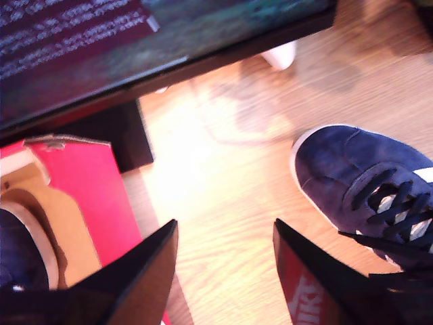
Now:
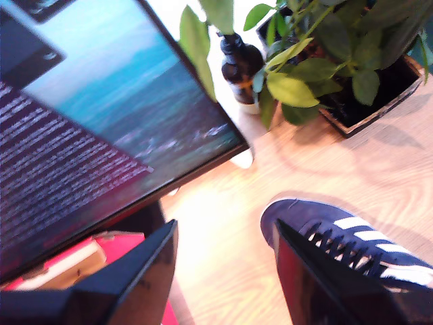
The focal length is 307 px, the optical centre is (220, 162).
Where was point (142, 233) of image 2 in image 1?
[109, 143]
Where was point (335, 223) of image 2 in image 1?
[416, 172]
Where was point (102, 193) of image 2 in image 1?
[45, 57]
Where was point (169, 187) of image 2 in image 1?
[172, 74]
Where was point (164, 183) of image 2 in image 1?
[167, 64]
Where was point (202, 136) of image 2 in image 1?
out of view
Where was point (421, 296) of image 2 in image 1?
on the gripper
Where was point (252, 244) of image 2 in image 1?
[270, 180]
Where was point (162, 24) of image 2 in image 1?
out of view
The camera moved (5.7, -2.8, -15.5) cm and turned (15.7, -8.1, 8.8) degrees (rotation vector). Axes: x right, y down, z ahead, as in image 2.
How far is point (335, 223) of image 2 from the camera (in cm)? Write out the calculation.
In image 1: (416, 172)
Lens distortion: small
Without the rotation = (416, 172) rotated by (-15.7, 8.1, -8.8) degrees = (499, 226)
Parallax in x = 499 - 335 = 164 px
Pixels from centre = 499 - 220 = 279 px
Depth = (focal length · move right - pixels from centre · move ahead) / parallax = (307 · 5.7 - 279 · (-15.5)) / 164 = (1749.9 - (-4324.5)) / 164 = 6074.4 / 164 = 37.0 cm
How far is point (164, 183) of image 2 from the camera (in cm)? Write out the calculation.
In image 1: (167, 64)
Lens distortion: small
Without the rotation = (167, 64) rotated by (-15.7, 8.1, -8.8) degrees = (205, 157)
Parallax in x = 205 - 164 = 41 px
Pixels from centre = 205 - 220 = -15 px
Depth = (focal length · move right - pixels from centre · move ahead) / parallax = (307 · 5.7 - (-15) · (-15.5)) / 41 = (1749.9 - 232.5) / 41 = 1517.4 / 41 = 37.0 cm
